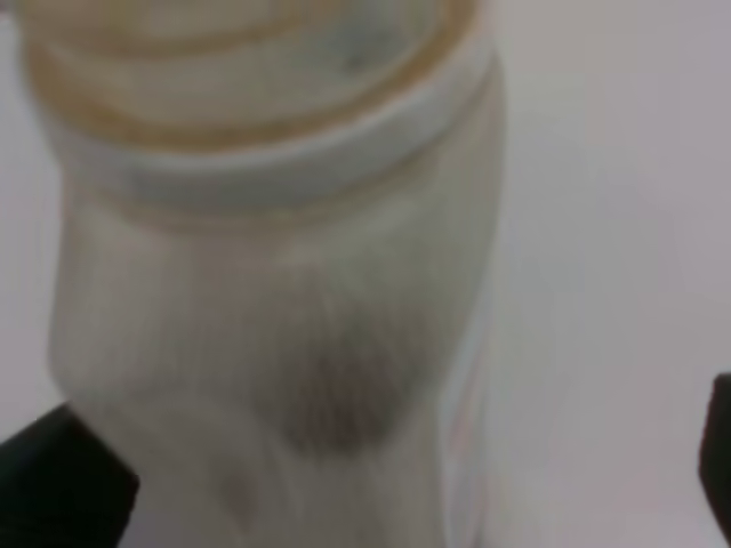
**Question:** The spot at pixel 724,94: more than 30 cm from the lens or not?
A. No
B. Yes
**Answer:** A. No

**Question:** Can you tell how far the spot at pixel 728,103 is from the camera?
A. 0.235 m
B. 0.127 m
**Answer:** A. 0.235 m

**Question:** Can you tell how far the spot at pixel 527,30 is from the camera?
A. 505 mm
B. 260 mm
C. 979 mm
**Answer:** B. 260 mm

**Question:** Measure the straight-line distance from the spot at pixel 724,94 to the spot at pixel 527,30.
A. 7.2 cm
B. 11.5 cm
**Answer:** A. 7.2 cm

